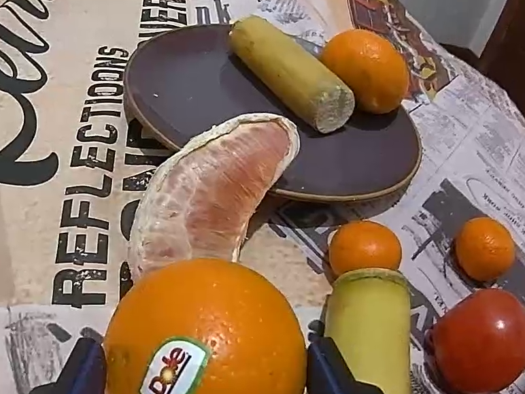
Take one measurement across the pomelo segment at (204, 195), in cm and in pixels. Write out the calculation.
True size ≈ 4.4 cm
Edge pixels: (156, 168), (249, 221)
Size in pixels = √((249 - 156)² + (221 - 168)²) = 107 px
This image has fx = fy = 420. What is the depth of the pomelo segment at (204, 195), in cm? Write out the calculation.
Depth = focal length · true size / size in pixels = 420 · 4.4 / 107 = 17.3 cm
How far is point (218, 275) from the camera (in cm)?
11.5
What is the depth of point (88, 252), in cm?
17.5
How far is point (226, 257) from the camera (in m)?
0.167
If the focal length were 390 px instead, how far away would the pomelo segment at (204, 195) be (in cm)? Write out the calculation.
Depth = focal length · true size / size in pixels = 390 · 4.4 / 107 = 16.0 cm
